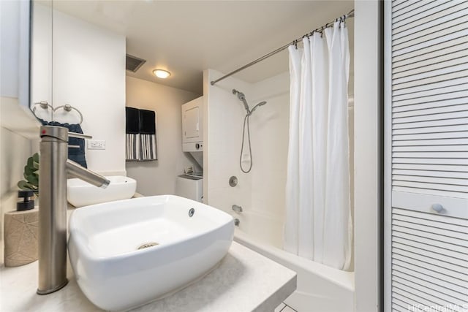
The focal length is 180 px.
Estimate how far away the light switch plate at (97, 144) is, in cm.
146.8
